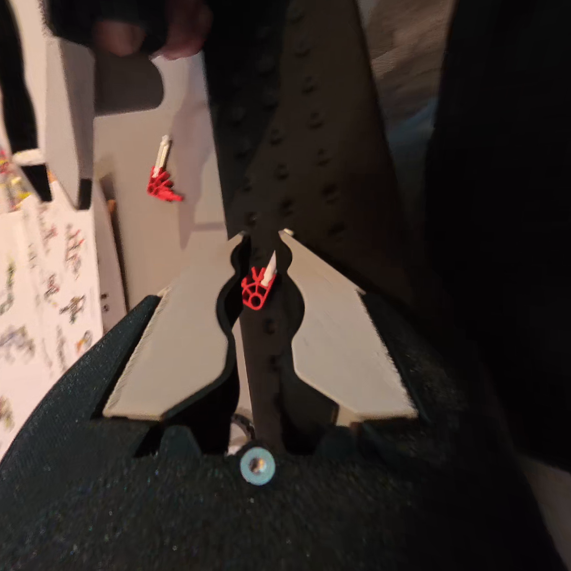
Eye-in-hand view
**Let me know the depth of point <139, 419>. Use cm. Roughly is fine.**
6 cm

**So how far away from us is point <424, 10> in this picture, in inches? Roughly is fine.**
34 in

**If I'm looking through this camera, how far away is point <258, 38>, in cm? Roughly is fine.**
18 cm

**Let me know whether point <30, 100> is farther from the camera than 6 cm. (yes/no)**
yes

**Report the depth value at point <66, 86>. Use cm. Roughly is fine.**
10 cm

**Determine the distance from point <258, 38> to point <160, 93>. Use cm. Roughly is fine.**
8 cm

